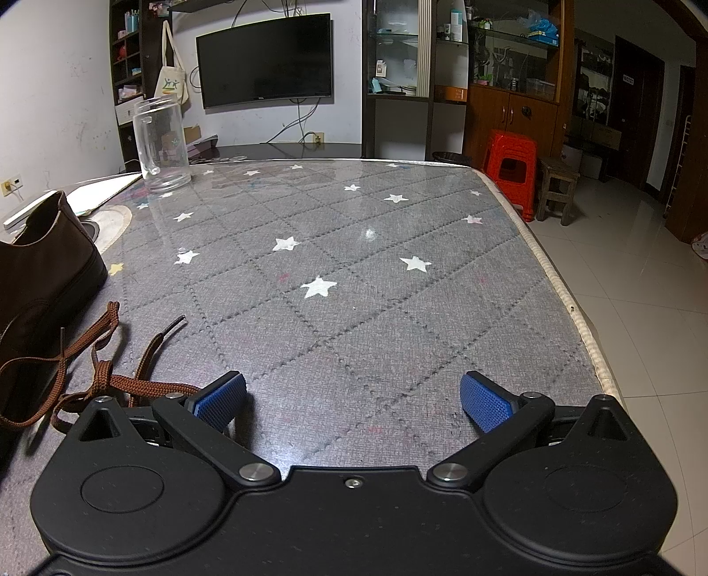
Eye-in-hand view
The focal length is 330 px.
Would pixel [484, 340] be more than 20 in from the camera in this shot? Write 1 for yes and 0 for no. 0
Between the red plastic stool seen at [508, 163] and pixel [484, 340], what's the distance? Answer in inches. No need to be exact. approximately 80 in
Please tell me the depth of the red plastic stool seen at [508, 163] as seen from the camera. Answer in inches. No need to be exact. approximately 71 in
State how much farther from the camera the small wooden stool seen at [555, 186] is than pixel [413, 433]. Answer in inches. No need to be exact. approximately 67 in
Work out how far pixel [508, 480] is from the camera's viewpoint. Answer in inches. No need to be exact. approximately 2 in
The grey quilted table seen at [377, 311] or pixel [481, 148]: which one is nearer the camera? the grey quilted table seen at [377, 311]
Which is at less depth: pixel [298, 107] or pixel [376, 428]? pixel [376, 428]
